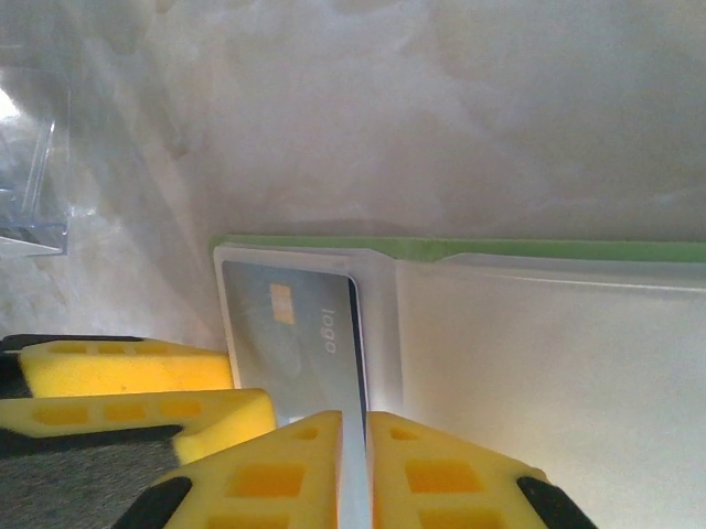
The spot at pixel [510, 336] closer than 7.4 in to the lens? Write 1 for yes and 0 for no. 1
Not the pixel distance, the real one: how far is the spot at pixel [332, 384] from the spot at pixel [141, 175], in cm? 12 cm
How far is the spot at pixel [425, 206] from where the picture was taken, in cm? 9 cm
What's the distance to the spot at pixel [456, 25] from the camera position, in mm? 81 mm
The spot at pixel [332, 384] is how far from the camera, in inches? 5 in
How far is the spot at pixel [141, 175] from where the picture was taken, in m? 0.17 m
